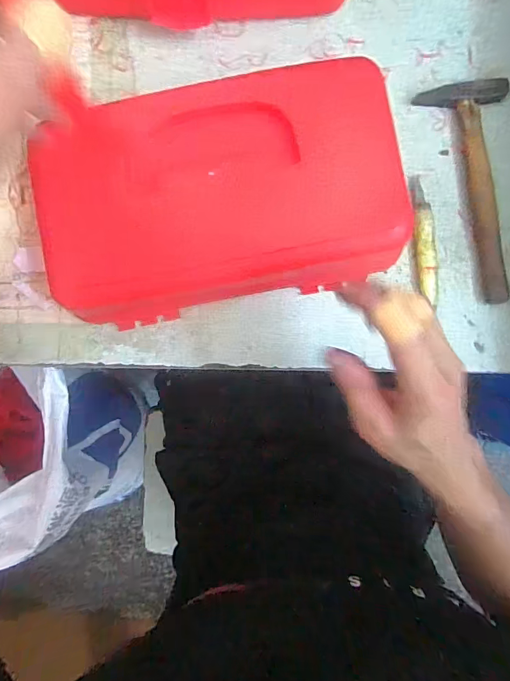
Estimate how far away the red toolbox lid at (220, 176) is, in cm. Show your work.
Edge pixels: (38, 231), (399, 159)
Physical span parallel to the image plane ≈ 33.3 cm
Span in pixels = √((399 - 38)² + (231 - 159)²) = 368 px
Focal length ≈ 410 px
Distance from the camera = focal length × physical span / span in pixels = 410 × 33.3 / 368 = 37.1 cm
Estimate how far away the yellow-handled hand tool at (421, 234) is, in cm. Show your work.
Edge pixels: (417, 176), (429, 302)
Physical span parallel to the image plane ≈ 13.1 cm
Span in pixels = √((429 - 417)² + (302 - 176)²) = 127 px
Distance from the camera = focal length × physical span / span in pixels = 410 × 13.1 / 127 = 42.3 cm
